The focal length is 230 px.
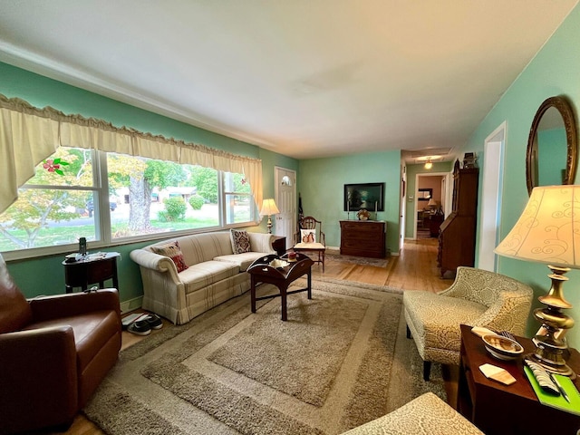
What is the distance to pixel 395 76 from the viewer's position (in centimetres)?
218

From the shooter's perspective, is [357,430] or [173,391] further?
[173,391]

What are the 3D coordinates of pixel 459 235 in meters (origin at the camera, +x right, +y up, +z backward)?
(2.68, -0.28, -3.61)

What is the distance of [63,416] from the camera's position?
1.29 metres

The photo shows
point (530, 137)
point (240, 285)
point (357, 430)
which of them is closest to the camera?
point (357, 430)

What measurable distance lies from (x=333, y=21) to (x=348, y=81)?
82 cm

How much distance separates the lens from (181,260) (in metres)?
2.86

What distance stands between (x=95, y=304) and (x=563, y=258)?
2787 millimetres

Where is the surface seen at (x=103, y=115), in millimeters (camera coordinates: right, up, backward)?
(-2052, 1123, -2527)

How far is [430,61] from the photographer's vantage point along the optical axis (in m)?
1.95

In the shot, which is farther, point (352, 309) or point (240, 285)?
point (240, 285)

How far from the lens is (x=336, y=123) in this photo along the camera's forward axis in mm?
3488

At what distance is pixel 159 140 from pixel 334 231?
4.46 metres

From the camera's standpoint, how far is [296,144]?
15.6 feet

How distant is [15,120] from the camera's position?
6.37ft

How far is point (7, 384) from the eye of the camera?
1218mm

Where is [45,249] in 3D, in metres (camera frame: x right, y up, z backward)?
(-2.30, -0.30, -2.16)

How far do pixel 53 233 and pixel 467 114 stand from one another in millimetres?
5085

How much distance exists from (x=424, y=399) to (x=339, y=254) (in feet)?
15.5

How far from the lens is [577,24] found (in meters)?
1.36

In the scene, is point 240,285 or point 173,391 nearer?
point 173,391

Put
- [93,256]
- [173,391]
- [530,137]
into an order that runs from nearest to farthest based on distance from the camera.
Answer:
[173,391], [530,137], [93,256]

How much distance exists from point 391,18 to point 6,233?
11.3 feet
